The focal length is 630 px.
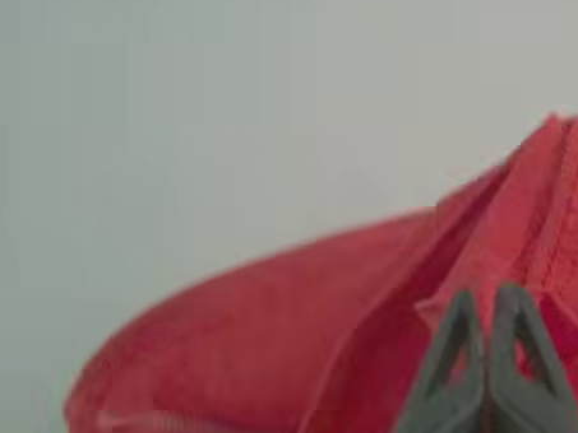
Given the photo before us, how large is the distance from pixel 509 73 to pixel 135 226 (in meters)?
0.20

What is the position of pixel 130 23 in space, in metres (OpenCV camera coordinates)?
(-0.070, -0.090, 0.324)

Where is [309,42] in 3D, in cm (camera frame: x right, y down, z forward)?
(1.0, -8.5, 31.7)

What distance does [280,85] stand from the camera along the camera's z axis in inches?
12.73

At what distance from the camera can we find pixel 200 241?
0.35 m

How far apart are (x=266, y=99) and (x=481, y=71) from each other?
10.9 cm

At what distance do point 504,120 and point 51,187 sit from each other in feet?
0.74

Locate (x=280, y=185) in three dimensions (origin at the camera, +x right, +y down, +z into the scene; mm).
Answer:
(-4, -16, 335)

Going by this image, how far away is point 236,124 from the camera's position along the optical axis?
329 mm

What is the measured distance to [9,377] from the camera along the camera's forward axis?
0.37 metres

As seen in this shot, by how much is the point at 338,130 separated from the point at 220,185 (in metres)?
0.07

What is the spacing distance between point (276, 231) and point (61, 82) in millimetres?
119

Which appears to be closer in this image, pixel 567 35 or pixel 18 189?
pixel 567 35

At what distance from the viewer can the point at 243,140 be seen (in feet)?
1.09

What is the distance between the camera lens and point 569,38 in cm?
30.4

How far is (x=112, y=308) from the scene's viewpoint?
14.13 inches

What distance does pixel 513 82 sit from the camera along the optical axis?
31.0 cm

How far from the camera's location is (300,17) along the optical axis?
12.39 inches

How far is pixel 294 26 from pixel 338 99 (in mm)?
40
